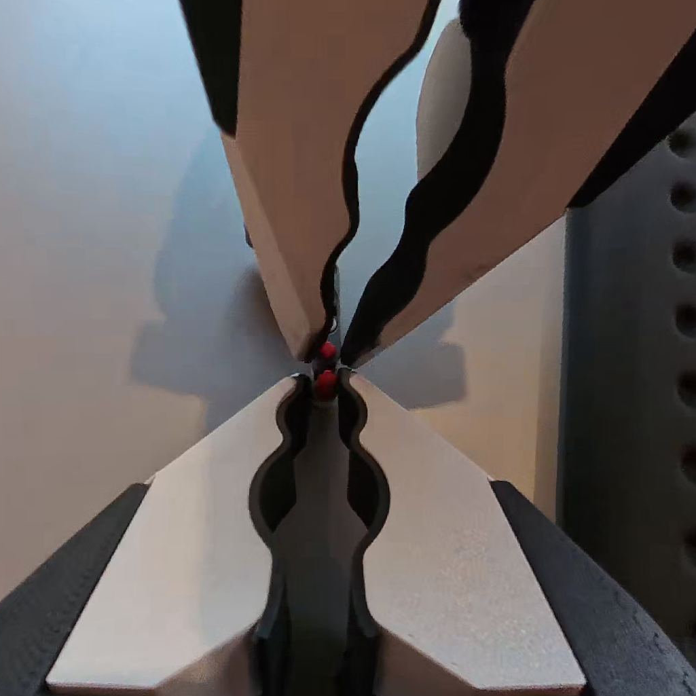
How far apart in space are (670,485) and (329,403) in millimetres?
92

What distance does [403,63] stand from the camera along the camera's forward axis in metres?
0.089

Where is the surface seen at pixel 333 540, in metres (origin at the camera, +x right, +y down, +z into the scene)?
(-0.004, 0.053, 0.138)

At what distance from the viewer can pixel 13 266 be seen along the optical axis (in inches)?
6.12

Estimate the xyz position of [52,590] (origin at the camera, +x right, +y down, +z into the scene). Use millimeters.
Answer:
(-41, 34, 70)

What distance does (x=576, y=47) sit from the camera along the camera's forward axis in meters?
0.088

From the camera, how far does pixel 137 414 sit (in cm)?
14.4

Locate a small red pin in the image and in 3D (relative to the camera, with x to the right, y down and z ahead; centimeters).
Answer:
[325,380], at (-0.6, 1.1, 14.2)

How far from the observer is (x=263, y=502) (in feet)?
0.305

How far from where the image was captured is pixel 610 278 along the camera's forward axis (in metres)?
0.173

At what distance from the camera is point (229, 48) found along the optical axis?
3.33 inches

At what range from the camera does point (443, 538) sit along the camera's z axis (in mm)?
81
